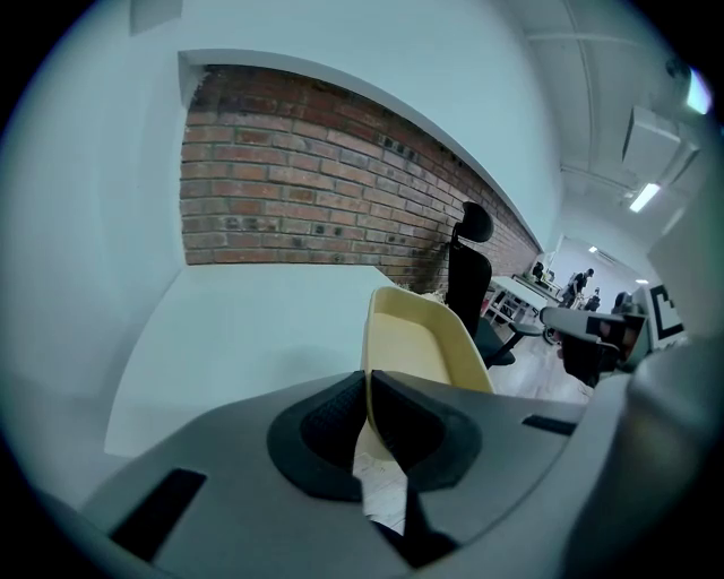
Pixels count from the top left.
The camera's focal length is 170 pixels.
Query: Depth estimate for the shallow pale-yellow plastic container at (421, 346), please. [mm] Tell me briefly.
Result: 184 millimetres, roughly.
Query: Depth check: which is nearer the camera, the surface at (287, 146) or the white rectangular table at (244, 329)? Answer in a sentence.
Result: Pretty sure it's the white rectangular table at (244, 329).
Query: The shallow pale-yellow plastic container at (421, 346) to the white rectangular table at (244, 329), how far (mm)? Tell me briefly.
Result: About 355 millimetres, straight-line.
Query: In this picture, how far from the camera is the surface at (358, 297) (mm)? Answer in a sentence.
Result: It's roughly 554 millimetres from the lens.
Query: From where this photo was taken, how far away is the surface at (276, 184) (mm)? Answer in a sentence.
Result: The camera is 488 millimetres from the surface at (276, 184).
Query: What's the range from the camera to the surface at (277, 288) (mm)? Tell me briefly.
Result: 487 millimetres.
